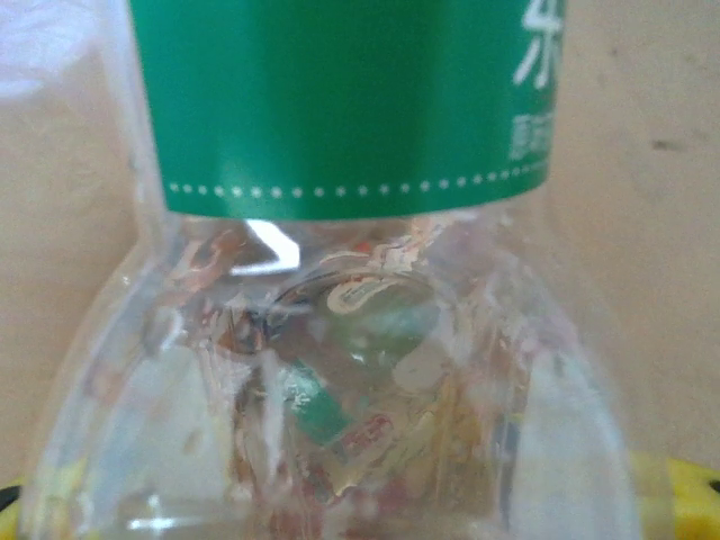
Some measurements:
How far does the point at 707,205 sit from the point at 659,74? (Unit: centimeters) ~10.8 centimeters
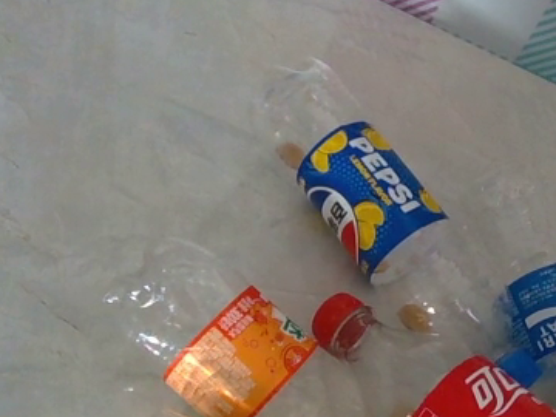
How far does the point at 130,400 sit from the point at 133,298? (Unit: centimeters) ~5.3 centimeters
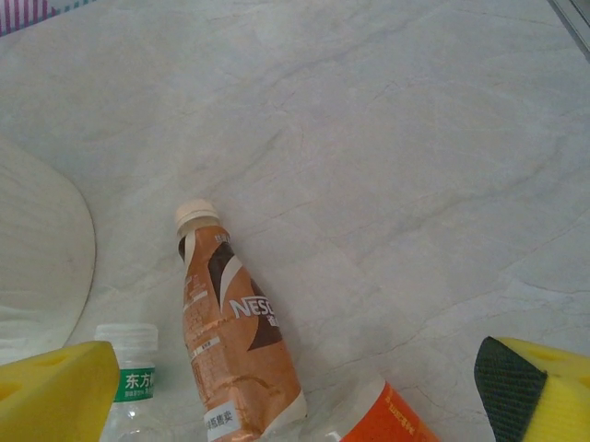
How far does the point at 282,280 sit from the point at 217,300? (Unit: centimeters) ~6.4 centimeters
